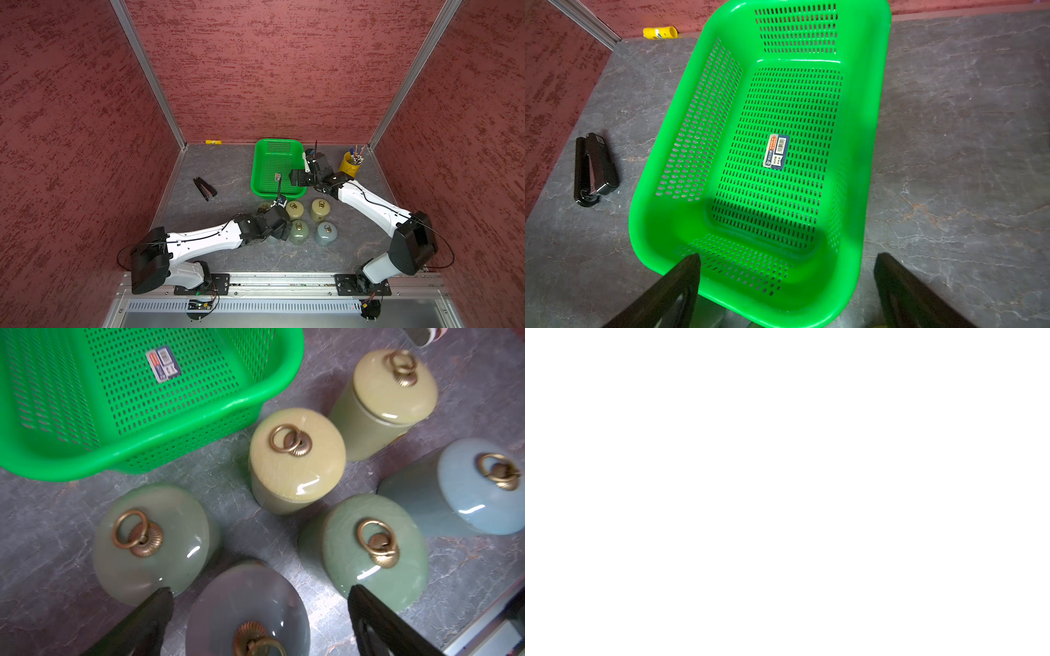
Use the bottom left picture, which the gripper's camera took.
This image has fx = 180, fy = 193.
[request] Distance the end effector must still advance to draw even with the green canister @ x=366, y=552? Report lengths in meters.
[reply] 0.033 meters
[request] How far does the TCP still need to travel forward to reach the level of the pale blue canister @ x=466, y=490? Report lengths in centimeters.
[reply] 6.8 centimeters
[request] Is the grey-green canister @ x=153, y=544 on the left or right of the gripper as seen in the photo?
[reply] Left
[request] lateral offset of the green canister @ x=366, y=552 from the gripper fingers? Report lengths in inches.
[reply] 2.9 inches to the right
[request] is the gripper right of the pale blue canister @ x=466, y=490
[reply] No
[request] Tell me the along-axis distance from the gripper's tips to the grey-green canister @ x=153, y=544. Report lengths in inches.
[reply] 1.1 inches
